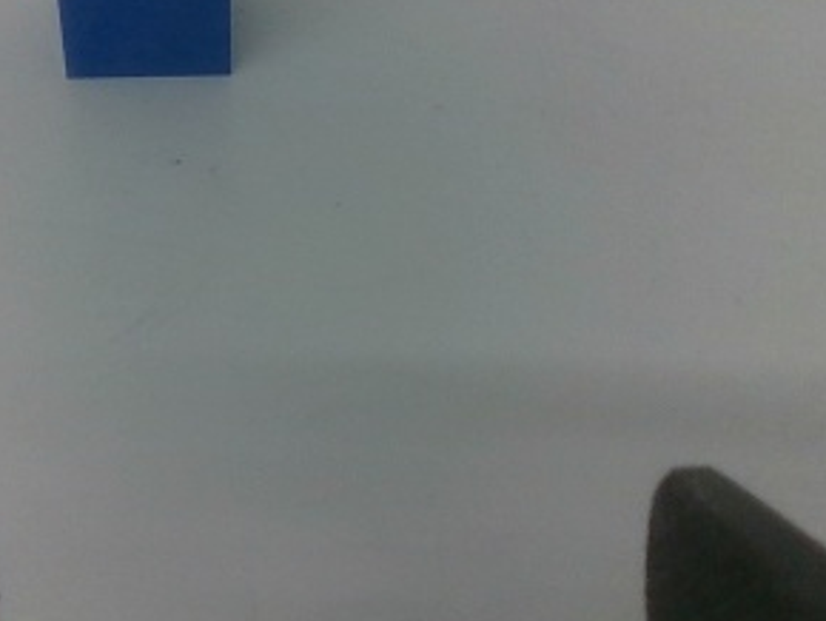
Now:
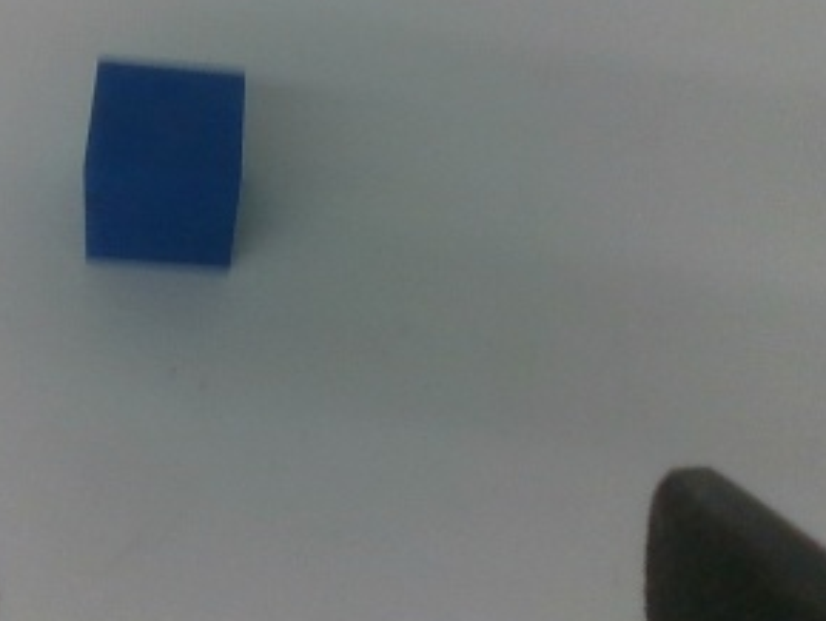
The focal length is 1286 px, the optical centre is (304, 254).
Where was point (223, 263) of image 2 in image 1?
[224, 71]
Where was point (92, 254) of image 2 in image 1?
[75, 75]
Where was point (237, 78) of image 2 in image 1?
out of view
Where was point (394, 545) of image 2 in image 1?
[462, 291]
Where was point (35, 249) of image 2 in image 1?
[9, 74]
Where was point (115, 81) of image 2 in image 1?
out of view
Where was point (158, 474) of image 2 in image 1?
[171, 251]
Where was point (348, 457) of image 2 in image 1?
[393, 219]
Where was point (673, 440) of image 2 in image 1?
[767, 173]
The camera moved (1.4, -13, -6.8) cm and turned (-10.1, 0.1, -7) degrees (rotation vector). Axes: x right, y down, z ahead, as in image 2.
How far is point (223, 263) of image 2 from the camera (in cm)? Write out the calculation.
In image 1: (224, 71)
Lens distortion: small
Without the rotation = (224, 71) rotated by (10.1, -0.1, 7) degrees = (256, -177)
Shift in y = -177 - 263 = -440 px
Pixels from centre = -177 - 254 = -431 px
Depth = (focal length * move down - pixels from centre * move ahead) / shift = (1286 * (-13) - (-431) * (-6.8)) / (-440) = (-16718 - 2930.8) / (-440) = -19648.8 / (-440) = 44.7 cm
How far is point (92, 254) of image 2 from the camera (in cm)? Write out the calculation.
In image 1: (75, 75)
Lens distortion: small
Without the rotation = (75, 75) rotated by (10.1, -0.1, 7) degrees = (101, -192)
Shift in y = -192 - 254 = -446 px
Pixels from centre = -192 - 254 = -446 px
Depth = (focal length * move down - pixels from centre * move ahead) / shift = (1286 * (-13) - (-446) * (-6.8)) / (-446) = (-16718 - 3032.8) / (-446) = -19750.8 / (-446) = 44.3 cm
